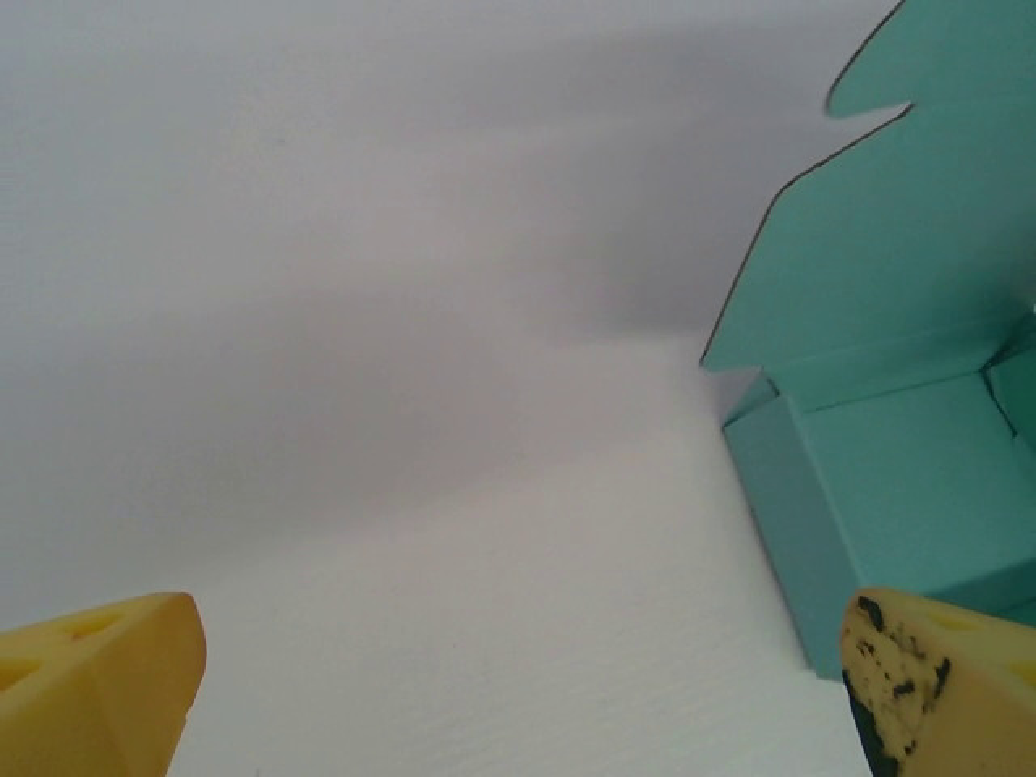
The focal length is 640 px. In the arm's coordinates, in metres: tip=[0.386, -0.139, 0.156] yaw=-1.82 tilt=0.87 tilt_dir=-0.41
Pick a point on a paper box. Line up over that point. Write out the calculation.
Paper box: pixel (879, 306)
Spot straight below the gripper: (449, 641)
Offset right in the image ~ 0.145 m
Offset up in the image ~ 0.111 m
Image right, in the arm's axes = (cos(yaw), sin(yaw)) = (cos(-1.82), sin(-1.82)) = (-0.247, -0.969)
Image up, in the arm's axes = (-sin(yaw), cos(yaw)) = (0.969, -0.247)
Move = offset right * image right + offset up * image up = 0.145 * (-0.247, -0.969) + 0.111 * (0.969, -0.247) = (0.072, -0.168) m
Target = tip + move = (0.386, -0.139) + (0.072, -0.168) = (0.458, -0.307) m
Length of the move = sqrt(0.072**2 + (-0.168)**2) = 0.183 m
Lined up to begin with (within 0.02 m)? 0.183 >= 0.02, so no
